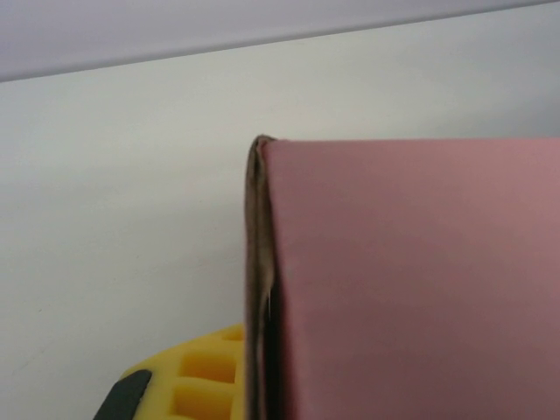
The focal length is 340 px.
pixel [271, 133] camera distance = 327mm.
nearest to cam (pixel [193, 229]|pixel [381, 106]) = Pixel [193, 229].
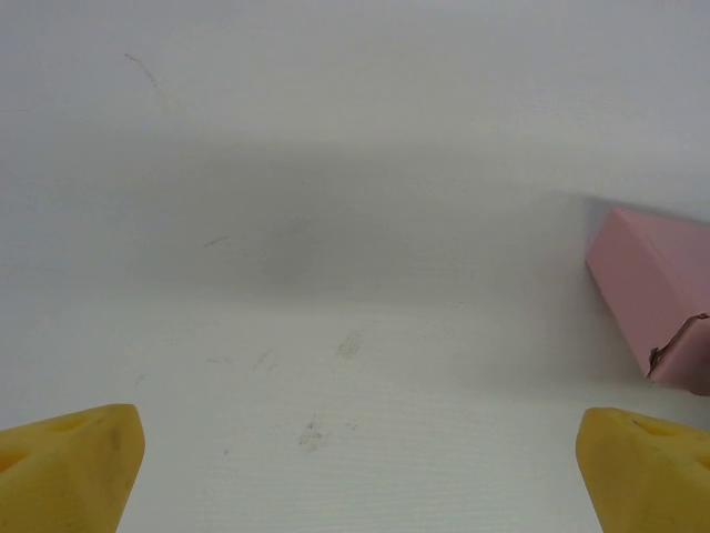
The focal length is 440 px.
pixel [456, 396] camera distance = 249mm.
nearest to cam (pixel [242, 502]|pixel [169, 194]) = Pixel [242, 502].
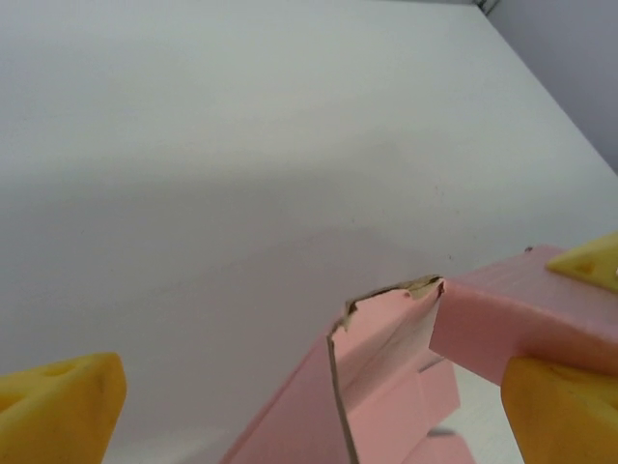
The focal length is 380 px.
pixel [562, 290] camera distance = 100mm.
nearest to cam (pixel [329, 250]|pixel [300, 118]) = Pixel [329, 250].
